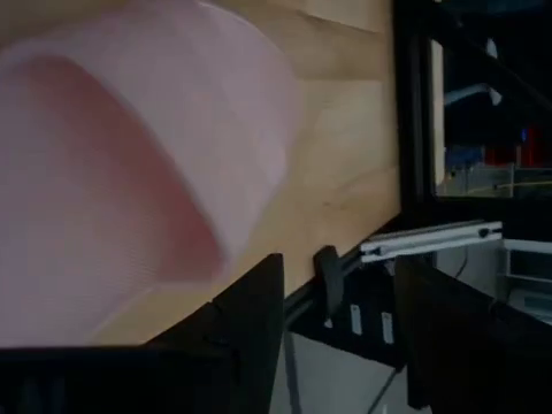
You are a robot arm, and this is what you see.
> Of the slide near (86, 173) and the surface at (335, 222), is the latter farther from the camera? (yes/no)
Yes
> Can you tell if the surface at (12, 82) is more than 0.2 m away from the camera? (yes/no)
No
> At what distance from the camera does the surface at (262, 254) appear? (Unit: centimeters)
Around 25 cm
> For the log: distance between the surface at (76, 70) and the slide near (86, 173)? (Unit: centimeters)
Around 3 cm
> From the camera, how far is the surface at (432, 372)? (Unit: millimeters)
Around 78 mm
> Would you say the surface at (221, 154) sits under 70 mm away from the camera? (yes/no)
No
